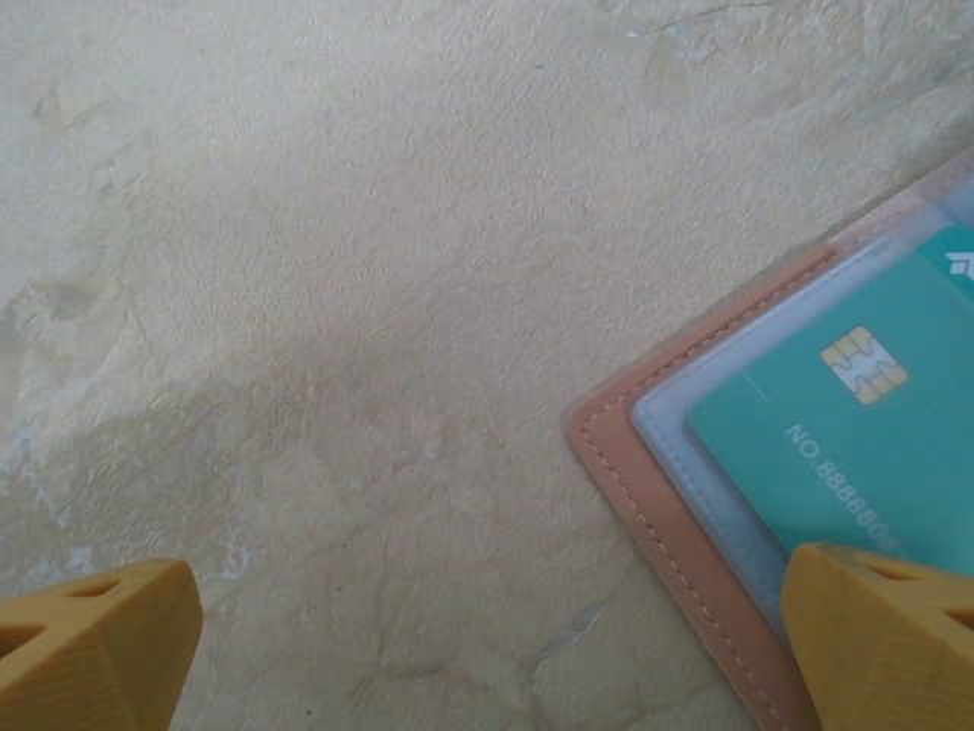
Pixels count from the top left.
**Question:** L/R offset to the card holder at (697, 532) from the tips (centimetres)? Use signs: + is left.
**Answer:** -3.7

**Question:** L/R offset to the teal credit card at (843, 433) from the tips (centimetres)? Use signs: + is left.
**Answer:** -5.7

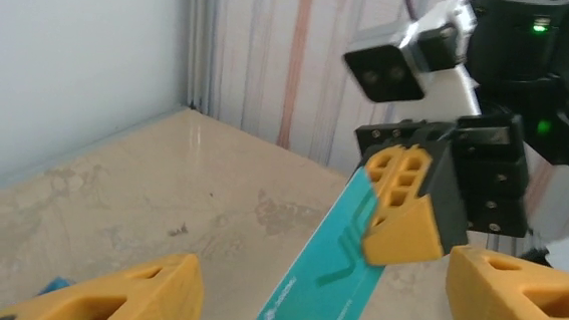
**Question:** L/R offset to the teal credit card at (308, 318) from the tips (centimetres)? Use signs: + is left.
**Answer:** 0.5

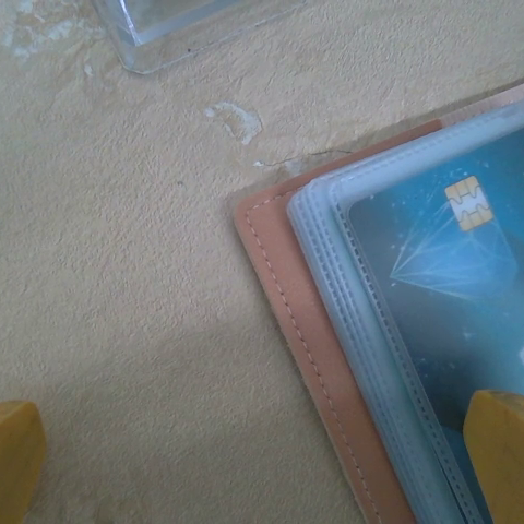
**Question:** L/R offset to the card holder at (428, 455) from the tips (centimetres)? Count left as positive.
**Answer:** -4.1

